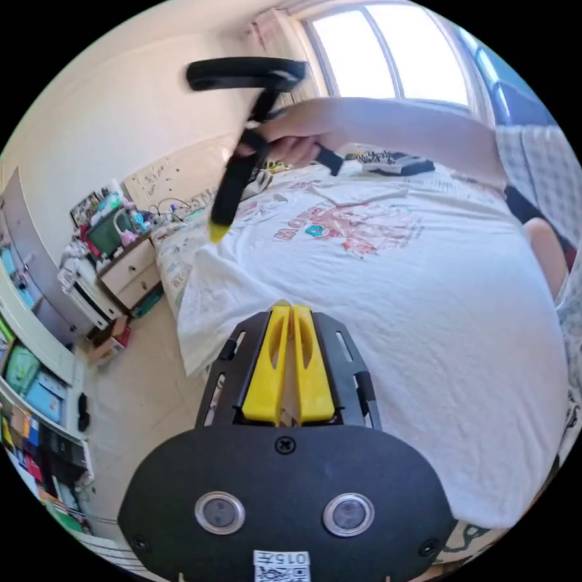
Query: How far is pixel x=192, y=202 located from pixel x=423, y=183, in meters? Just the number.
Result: 1.466
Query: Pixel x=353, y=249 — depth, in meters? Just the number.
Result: 0.250
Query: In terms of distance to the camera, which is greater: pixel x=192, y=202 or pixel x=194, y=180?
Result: pixel x=194, y=180
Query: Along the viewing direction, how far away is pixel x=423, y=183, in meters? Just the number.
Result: 0.439
